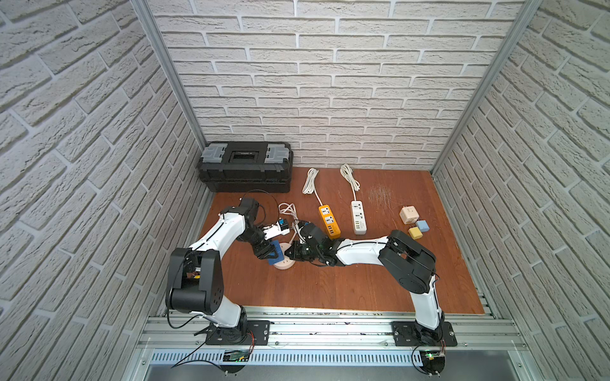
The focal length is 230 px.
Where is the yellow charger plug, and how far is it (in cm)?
(415, 233), 97.6 cm
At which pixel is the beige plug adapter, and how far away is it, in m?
(409, 214), 0.997 m
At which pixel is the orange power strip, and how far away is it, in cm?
(332, 226), 98.1 cm
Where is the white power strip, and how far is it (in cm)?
(360, 227), 98.1 cm
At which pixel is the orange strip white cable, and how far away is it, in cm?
(308, 188), 110.1 cm
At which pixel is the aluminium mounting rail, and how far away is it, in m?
(310, 337), 0.761 m
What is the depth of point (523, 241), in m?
0.74
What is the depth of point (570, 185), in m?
0.60
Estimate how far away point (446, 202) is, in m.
1.17
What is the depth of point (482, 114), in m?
0.93
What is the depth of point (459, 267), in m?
0.91
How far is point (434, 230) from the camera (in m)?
1.01
